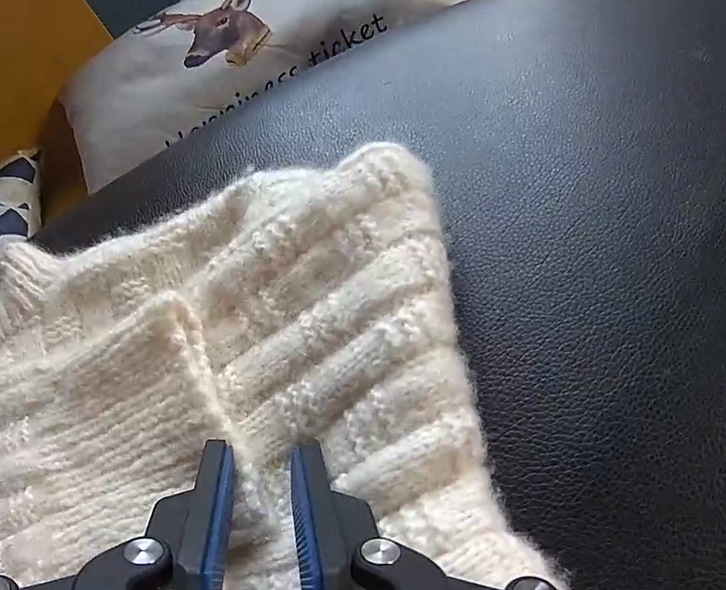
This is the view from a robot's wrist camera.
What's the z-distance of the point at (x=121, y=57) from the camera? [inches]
20.7 in
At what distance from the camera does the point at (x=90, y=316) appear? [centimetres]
18.6 cm
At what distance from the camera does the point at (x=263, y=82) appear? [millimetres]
493 mm
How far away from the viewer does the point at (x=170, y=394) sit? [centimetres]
14.4 cm
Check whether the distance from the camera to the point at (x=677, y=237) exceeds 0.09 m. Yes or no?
Yes
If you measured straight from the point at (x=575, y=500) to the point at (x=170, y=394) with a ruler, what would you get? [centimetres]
12.2 cm
